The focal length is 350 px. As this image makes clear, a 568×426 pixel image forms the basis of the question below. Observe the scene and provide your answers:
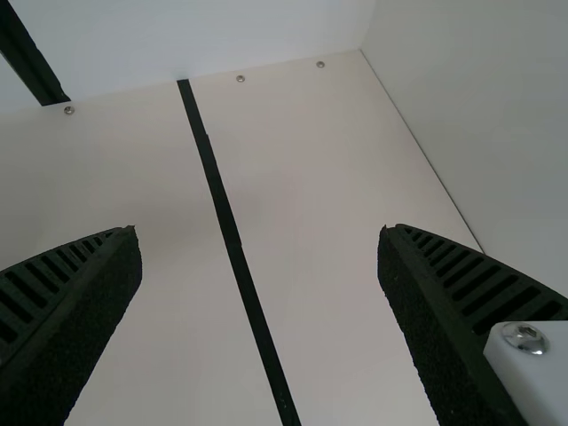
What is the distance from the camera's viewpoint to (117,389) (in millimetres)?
352

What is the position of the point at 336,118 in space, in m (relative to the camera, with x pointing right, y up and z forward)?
(0.081, 0.146, 0.540)

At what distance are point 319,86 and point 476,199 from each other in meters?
0.292

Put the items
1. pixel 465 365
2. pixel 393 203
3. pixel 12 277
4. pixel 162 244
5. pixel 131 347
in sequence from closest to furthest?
1. pixel 465 365
2. pixel 12 277
3. pixel 131 347
4. pixel 162 244
5. pixel 393 203

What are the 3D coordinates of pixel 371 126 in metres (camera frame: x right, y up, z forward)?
(0.134, 0.133, 0.539)

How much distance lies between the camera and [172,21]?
458 millimetres

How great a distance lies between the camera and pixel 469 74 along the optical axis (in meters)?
0.416

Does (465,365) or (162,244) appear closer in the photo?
(465,365)

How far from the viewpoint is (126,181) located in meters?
0.459

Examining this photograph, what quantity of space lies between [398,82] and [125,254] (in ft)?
1.763

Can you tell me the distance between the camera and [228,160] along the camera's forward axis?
488 mm

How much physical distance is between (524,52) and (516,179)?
0.134 m

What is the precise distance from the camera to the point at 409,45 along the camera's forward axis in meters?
0.498

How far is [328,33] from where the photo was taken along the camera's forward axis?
0.564 metres

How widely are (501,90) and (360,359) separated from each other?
1.108ft

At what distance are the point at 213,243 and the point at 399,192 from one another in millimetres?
266

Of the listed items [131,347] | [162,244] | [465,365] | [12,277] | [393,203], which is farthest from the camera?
[393,203]

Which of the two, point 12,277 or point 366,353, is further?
point 366,353

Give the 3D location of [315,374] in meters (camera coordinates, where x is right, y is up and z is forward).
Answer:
(0.033, -0.175, 0.376)

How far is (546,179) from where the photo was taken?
0.362 meters

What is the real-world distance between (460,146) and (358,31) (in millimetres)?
271

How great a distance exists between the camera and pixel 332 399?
36.6 cm

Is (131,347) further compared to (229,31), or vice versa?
(229,31)
